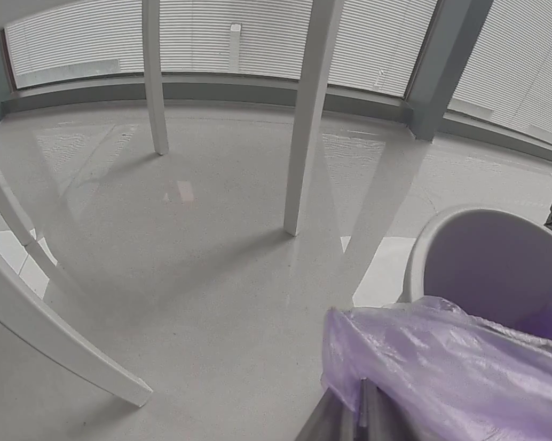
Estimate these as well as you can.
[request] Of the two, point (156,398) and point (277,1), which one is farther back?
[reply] point (277,1)
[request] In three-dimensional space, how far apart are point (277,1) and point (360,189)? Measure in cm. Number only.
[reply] 59.1
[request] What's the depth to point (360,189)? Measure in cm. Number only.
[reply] 57.9
